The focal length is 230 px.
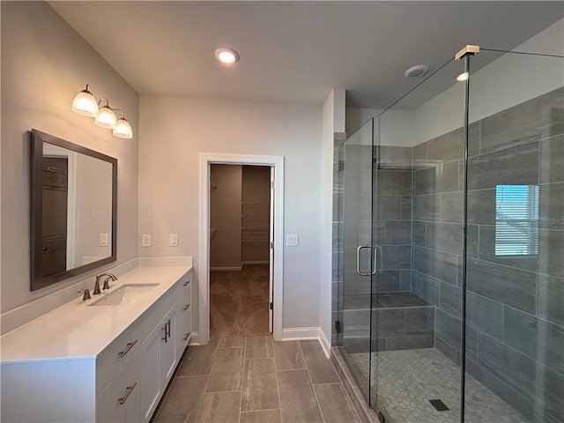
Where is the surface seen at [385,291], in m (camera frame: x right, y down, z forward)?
(1.18, 0.91, 2.65)

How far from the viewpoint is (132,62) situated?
6.26 feet

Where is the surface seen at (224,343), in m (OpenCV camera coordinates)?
(-0.63, 1.45, 2.55)

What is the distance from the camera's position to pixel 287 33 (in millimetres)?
1562

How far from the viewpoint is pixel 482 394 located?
1.82 meters

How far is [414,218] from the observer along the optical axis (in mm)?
2715

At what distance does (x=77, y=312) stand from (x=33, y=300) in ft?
0.70

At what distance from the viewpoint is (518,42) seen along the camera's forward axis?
65.4 inches

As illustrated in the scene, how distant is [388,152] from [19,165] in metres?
3.02

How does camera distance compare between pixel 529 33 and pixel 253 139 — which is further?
pixel 253 139

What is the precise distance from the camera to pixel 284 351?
7.97 feet

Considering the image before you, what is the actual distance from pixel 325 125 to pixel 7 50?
7.66 feet

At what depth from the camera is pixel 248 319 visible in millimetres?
3082

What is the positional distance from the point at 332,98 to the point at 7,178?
95.4 inches

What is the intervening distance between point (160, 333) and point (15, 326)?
78cm

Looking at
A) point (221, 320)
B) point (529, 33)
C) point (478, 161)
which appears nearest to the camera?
point (529, 33)

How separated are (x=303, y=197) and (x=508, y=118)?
1810 millimetres

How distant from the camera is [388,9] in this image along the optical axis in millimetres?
1365

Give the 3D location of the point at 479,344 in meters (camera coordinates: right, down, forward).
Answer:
(1.65, 1.11, 1.94)

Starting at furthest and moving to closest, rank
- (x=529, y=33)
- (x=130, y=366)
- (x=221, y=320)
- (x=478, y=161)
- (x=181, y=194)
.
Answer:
1. (x=221, y=320)
2. (x=181, y=194)
3. (x=478, y=161)
4. (x=529, y=33)
5. (x=130, y=366)

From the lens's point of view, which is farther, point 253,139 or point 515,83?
point 253,139

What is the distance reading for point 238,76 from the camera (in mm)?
2088

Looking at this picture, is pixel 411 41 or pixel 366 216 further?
pixel 366 216
